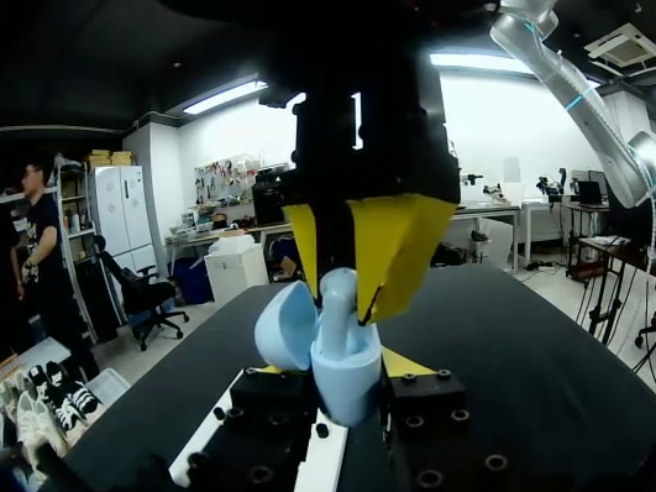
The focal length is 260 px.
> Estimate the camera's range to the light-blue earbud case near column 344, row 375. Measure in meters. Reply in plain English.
Relative to the camera, the light-blue earbud case near column 344, row 375 sits at a depth of 0.08 metres.
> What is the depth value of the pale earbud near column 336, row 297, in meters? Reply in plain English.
The distance between the lens and the pale earbud near column 336, row 297 is 0.09 metres.
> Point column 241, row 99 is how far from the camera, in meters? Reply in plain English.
From the lens, point column 241, row 99 is about 3.13 metres away.
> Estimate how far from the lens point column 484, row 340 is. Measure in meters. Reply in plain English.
Point column 484, row 340 lies at roughly 0.30 metres from the camera.
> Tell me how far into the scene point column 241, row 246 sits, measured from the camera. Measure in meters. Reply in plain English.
The depth at point column 241, row 246 is 2.24 metres.
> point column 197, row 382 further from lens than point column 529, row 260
no
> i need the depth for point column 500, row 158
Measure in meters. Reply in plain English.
Measured from the camera, point column 500, row 158 is 2.50 metres away.
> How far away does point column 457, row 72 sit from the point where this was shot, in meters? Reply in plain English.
Relative to the camera, point column 457, row 72 sits at a depth of 2.45 metres.
